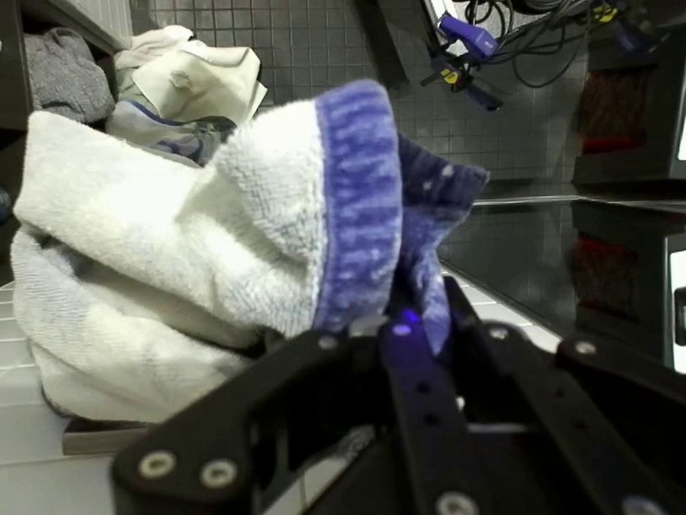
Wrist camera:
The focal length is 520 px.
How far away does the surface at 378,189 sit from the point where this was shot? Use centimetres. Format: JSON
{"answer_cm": 13.9}
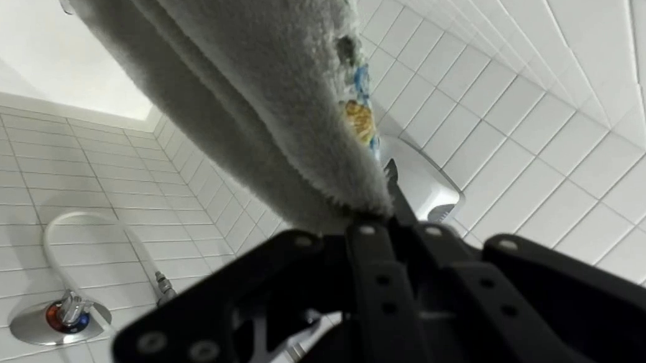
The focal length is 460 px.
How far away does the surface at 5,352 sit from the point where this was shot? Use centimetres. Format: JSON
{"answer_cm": 88.7}
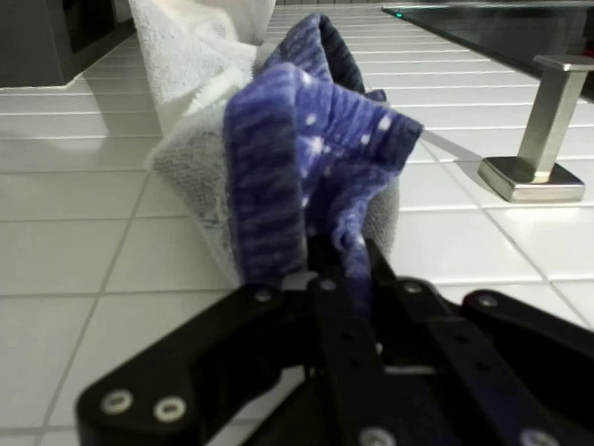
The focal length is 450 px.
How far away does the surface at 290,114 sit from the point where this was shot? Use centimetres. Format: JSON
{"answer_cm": 13.3}
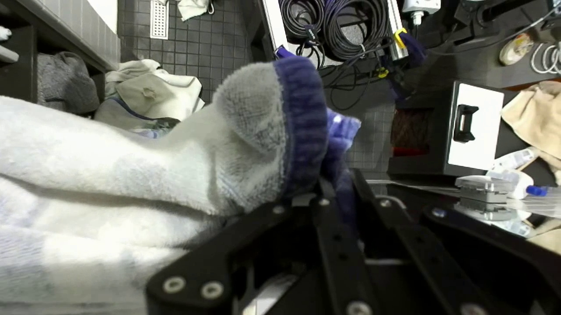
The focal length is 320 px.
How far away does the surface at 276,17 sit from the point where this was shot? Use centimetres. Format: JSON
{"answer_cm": 65.3}
